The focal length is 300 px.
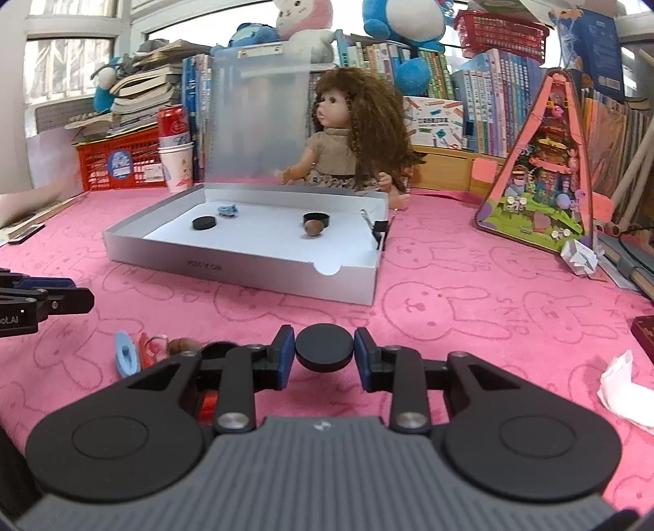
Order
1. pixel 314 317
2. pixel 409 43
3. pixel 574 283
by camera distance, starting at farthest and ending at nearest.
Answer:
1. pixel 409 43
2. pixel 574 283
3. pixel 314 317

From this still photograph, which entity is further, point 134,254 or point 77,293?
point 134,254

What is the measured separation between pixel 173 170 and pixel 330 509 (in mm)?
645

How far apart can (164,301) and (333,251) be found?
0.175 meters

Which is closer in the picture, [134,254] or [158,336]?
[158,336]

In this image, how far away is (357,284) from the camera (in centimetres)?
23.0

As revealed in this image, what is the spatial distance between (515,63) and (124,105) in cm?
88.4

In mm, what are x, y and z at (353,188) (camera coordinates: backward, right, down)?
(-493, 51, -119)

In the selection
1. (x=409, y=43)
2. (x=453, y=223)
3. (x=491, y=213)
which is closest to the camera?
(x=491, y=213)

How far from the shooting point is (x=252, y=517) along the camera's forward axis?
3.2 cm

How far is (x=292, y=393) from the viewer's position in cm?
16.3

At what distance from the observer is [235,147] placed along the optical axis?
1.959 ft

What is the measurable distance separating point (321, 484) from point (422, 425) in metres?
0.026

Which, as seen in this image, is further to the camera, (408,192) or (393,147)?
(408,192)

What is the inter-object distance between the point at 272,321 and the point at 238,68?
57.3 cm

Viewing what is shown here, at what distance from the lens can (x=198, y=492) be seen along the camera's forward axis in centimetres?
3.5

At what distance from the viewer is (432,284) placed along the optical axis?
0.267m

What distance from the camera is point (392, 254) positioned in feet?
1.059

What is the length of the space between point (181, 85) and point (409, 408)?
2.415ft

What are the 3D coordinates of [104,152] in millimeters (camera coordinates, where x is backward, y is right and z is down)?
(-630, -592, -292)

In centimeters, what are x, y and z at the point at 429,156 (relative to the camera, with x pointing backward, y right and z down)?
(-53.0, 20.3, -19.7)

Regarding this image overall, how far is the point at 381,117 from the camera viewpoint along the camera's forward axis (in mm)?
410

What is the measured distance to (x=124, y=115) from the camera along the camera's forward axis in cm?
56.5
